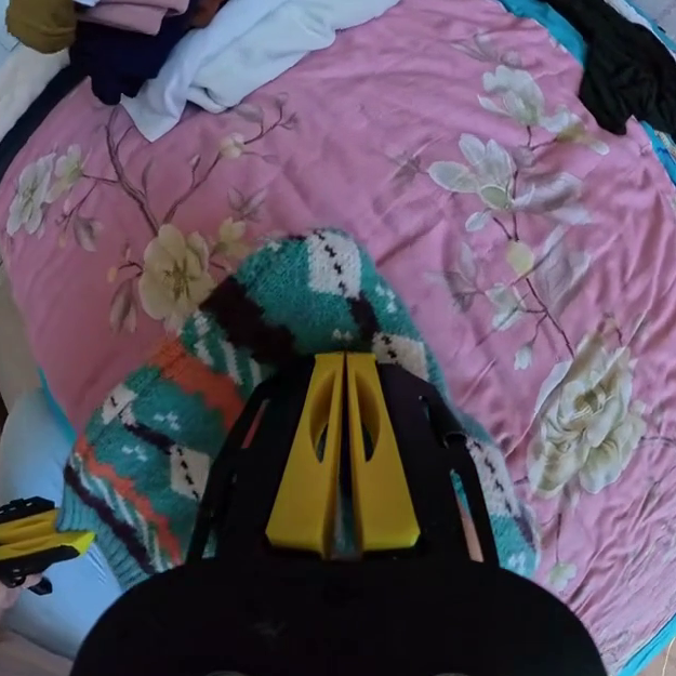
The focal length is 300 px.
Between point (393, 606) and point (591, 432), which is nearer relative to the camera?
point (393, 606)

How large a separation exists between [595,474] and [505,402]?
0.157 m

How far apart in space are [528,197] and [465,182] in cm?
7.4

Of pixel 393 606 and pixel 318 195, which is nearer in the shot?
pixel 393 606

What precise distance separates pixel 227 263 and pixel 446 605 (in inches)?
10.34

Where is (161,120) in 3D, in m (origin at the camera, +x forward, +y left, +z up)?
(0.245, 0.187, 0.233)

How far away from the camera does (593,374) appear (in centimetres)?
25.1

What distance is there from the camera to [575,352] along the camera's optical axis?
25.4 centimetres

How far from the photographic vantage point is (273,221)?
0.831 ft

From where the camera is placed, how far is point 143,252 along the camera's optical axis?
0.253 m

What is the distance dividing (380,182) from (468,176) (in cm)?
9.1

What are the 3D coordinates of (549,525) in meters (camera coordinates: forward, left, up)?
(0.238, -0.228, -0.197)

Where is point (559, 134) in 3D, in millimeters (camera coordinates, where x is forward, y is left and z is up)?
(257, -261, 247)

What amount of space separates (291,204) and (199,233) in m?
0.086

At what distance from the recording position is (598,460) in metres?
0.242

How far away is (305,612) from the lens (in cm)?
3.8

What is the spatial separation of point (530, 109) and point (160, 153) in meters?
0.416

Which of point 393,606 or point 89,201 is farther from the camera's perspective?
point 89,201

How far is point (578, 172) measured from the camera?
0.255 m

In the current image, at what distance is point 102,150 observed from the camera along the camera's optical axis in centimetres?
25.4

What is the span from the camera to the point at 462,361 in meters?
0.259
